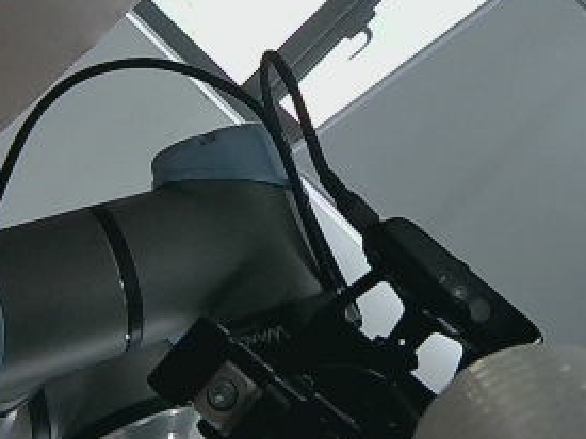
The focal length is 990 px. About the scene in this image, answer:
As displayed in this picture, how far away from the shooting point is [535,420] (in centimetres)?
17.9

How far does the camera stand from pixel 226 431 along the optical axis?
0.37m

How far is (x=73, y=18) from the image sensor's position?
49.80 inches

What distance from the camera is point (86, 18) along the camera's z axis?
51.56 inches

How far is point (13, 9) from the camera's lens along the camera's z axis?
1096 millimetres

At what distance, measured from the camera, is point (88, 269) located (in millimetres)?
501

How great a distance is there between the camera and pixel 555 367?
0.651 ft

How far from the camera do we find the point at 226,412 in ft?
1.22
